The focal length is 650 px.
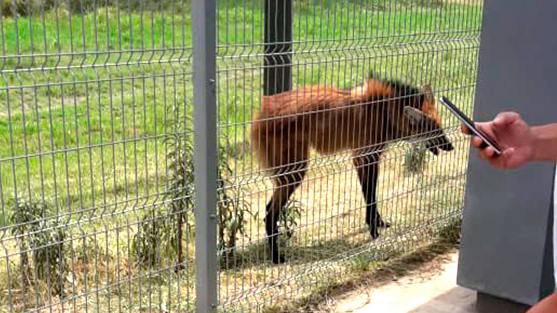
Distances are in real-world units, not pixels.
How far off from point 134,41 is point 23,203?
131cm

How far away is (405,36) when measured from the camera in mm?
4547

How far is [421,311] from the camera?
423 cm

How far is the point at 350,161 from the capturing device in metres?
4.65

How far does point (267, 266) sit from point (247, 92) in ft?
3.96

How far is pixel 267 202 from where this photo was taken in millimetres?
4695

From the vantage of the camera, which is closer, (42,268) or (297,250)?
(42,268)

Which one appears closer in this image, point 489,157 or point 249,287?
point 489,157

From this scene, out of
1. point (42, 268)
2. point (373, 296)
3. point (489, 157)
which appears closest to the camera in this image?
point (489, 157)

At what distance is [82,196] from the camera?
3359 millimetres

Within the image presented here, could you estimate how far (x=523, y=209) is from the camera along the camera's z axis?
12.5 ft

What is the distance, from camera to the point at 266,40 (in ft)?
12.2

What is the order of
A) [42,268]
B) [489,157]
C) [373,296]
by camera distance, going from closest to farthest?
1. [489,157]
2. [42,268]
3. [373,296]

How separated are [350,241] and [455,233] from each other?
1.04m

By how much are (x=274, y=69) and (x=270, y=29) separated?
24 cm

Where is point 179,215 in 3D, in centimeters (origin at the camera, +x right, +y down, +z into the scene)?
(-61, 36, 398)

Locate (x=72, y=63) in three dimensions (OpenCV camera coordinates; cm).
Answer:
(-93, -42, 293)

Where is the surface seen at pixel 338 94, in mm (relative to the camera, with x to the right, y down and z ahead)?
(422, -436, 4562)

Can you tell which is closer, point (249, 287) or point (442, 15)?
point (249, 287)

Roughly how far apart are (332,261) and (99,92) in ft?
7.23

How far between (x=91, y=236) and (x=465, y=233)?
2279 millimetres

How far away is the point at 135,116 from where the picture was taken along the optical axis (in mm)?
3449

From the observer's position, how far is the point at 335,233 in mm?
5152
